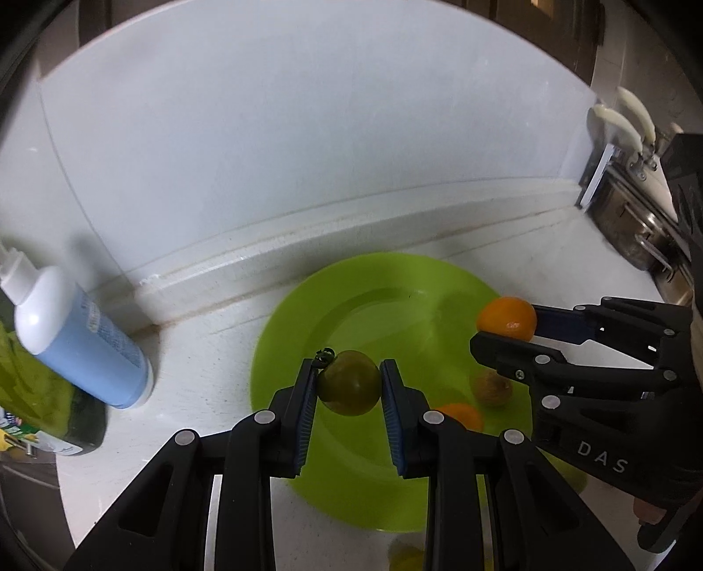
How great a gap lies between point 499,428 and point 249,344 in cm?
20.1

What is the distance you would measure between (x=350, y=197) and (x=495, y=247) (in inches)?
7.33

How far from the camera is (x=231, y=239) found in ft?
0.656

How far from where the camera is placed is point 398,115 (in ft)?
0.564

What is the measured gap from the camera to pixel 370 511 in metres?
0.121

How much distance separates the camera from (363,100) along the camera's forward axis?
6.05 inches

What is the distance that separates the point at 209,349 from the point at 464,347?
0.208m

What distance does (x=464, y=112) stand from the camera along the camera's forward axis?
185mm

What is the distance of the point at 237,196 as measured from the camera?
0.176 metres

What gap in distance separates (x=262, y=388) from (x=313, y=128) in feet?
0.591

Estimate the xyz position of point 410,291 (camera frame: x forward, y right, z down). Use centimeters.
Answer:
(22.6, 5.3, -0.6)

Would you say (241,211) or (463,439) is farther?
(241,211)

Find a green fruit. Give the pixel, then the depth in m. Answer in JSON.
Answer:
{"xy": [349, 389], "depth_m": 0.097}

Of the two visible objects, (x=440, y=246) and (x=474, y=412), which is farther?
(x=440, y=246)

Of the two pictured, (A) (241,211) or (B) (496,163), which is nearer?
(A) (241,211)

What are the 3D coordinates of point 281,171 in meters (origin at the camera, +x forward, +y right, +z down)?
(0.176, -0.048, -0.092)

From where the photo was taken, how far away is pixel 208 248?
19.5 cm

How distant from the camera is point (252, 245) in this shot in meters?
0.208
